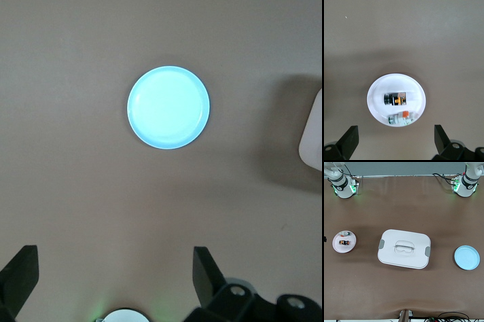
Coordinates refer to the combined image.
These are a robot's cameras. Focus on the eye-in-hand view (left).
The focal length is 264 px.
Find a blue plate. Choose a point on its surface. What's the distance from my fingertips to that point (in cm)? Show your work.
Where the fingertips would meet: pixel (115, 261), depth ≈ 16.4 cm
Blue plate: pixel (168, 107), depth ≈ 60.8 cm
Forward = object depth - fingertip depth = 60.8 - 16.4 = 44.4 cm
Right of the fingertips ≈ 9.4 cm
Down from the fingertips ≈ -18.7 cm
Distance = √(forward² + right² + down²) = √(44.4² + 9.4² + (-18.7)²) = 49.1 cm
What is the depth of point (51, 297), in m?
0.733
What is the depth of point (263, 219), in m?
0.651
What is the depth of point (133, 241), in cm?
68.4
